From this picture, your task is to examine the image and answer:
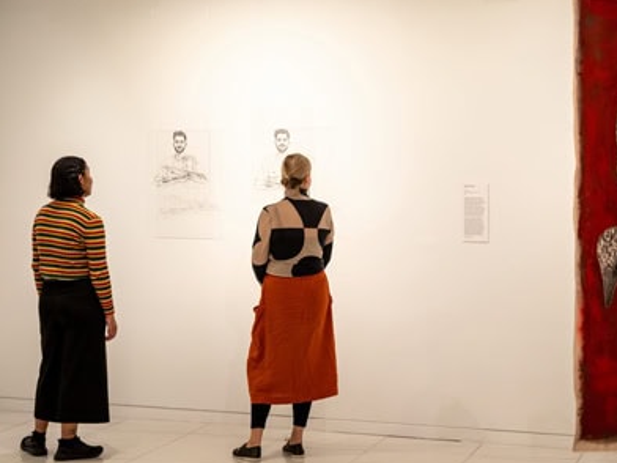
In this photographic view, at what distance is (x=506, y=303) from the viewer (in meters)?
8.17

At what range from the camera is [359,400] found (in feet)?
28.2

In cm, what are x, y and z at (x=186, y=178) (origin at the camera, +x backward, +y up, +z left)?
(-897, 37, 86)

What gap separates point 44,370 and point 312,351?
1.64 meters

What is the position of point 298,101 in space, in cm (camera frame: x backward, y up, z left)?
(-864, 88, 7)

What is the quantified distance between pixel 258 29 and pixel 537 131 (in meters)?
2.07

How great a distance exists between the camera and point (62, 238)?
24.8 ft

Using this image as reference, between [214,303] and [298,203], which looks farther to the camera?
[214,303]

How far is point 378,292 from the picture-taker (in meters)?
8.49

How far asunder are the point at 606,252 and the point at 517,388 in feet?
8.64

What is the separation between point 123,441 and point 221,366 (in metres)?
0.94

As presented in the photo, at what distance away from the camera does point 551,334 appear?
808 cm

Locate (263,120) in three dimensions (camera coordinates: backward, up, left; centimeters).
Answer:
(-874, 76, 31)

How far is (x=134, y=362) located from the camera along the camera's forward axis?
920 centimetres

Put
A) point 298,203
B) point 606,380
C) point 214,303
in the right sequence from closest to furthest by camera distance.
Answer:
point 606,380 < point 298,203 < point 214,303

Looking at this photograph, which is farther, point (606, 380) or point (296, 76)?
point (296, 76)

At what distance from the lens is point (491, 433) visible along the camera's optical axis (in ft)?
27.1

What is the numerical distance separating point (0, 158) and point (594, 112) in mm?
5206

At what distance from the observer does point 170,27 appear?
8.99 m

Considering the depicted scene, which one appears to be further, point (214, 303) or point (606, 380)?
point (214, 303)

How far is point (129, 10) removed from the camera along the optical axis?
910 centimetres

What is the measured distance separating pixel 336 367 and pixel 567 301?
5.02 feet

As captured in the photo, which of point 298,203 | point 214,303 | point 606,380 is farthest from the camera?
point 214,303
